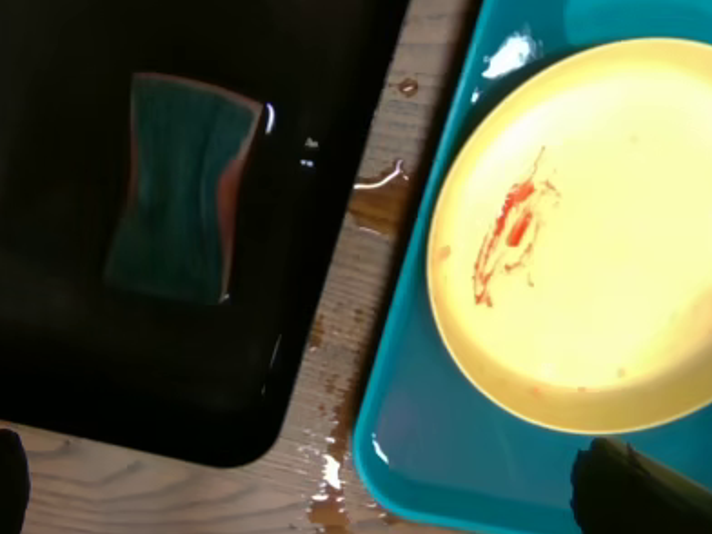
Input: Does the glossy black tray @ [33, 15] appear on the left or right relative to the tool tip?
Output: Left
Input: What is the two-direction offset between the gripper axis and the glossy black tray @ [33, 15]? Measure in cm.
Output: Left 11.5 centimeters, up 5.4 centimeters
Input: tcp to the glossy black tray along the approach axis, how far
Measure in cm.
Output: 19.8 centimeters
